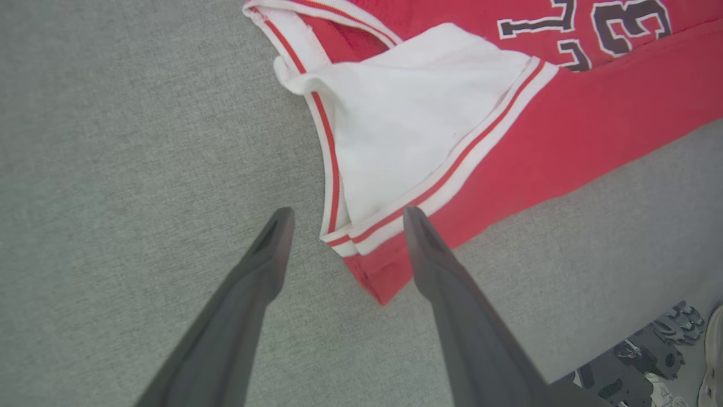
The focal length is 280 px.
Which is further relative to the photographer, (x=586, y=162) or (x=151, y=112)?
(x=586, y=162)

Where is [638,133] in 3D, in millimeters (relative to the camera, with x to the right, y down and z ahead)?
(206, -46, 195)

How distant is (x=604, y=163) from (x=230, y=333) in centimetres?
24.8

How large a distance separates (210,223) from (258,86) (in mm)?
84

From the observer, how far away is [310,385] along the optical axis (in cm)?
16.4

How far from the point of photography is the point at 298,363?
162 mm

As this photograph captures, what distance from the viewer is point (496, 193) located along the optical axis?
175mm

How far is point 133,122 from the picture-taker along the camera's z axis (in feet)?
0.490

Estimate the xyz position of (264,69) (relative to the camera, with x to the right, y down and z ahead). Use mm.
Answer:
(-58, -74, 161)

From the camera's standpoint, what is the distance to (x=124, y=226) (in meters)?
0.146

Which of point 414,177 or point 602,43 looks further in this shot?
point 602,43

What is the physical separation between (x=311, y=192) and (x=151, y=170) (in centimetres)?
9.0

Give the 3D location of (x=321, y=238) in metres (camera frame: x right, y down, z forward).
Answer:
(-0.024, 0.025, 0.161)

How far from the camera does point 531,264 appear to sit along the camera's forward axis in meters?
0.189

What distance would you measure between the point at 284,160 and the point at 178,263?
82 millimetres

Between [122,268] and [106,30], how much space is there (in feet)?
0.454

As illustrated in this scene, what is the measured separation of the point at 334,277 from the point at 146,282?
4.11 inches

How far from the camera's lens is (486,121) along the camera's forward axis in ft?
0.555

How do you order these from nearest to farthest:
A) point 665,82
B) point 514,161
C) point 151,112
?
point 151,112, point 514,161, point 665,82

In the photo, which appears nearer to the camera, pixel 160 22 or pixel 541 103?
pixel 160 22

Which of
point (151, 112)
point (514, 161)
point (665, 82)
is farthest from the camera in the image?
point (665, 82)

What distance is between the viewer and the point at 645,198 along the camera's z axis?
208mm

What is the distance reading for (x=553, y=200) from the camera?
7.49 inches
